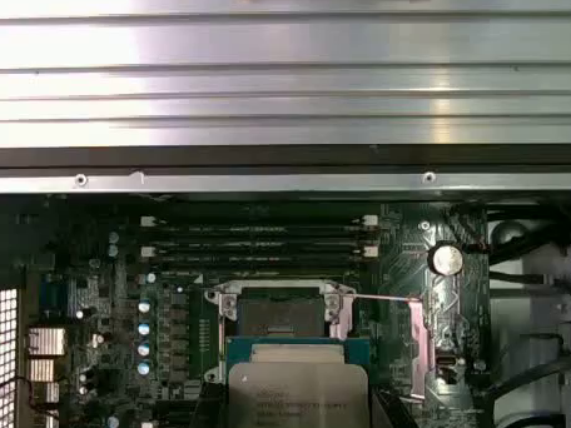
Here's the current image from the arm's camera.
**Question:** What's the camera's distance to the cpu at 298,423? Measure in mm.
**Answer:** 150

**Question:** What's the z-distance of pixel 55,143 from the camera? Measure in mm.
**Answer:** 370

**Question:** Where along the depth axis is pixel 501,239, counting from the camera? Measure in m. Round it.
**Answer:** 0.36

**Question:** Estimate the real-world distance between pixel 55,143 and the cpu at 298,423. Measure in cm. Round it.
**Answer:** 31

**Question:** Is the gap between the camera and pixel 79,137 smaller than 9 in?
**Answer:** No

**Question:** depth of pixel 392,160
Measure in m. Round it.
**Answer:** 0.19

